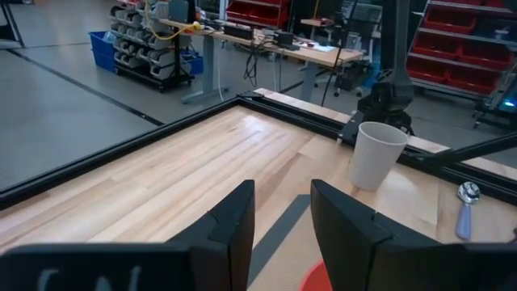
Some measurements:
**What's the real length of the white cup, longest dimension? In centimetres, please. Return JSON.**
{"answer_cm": 12.5}

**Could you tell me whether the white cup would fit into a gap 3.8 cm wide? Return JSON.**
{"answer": false}

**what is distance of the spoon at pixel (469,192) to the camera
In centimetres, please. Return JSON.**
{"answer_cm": 50.0}

